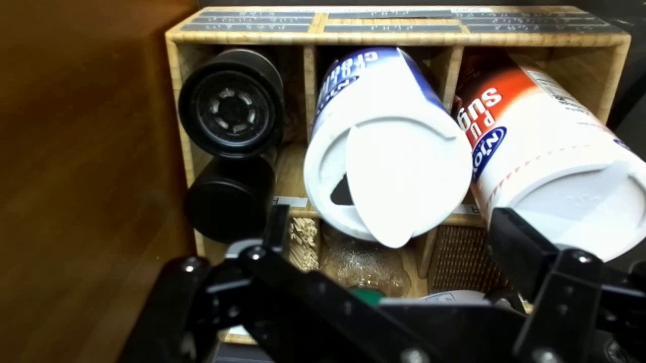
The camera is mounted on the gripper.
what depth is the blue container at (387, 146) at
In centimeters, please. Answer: 17.2 cm
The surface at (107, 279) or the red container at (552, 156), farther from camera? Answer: The surface at (107, 279)
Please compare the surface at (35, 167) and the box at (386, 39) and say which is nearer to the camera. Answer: The surface at (35, 167)
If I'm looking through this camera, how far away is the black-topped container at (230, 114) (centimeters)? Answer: 21.8 cm
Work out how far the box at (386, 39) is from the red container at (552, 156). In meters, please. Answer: 0.124 m
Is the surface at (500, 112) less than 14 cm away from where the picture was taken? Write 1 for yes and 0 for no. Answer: 0
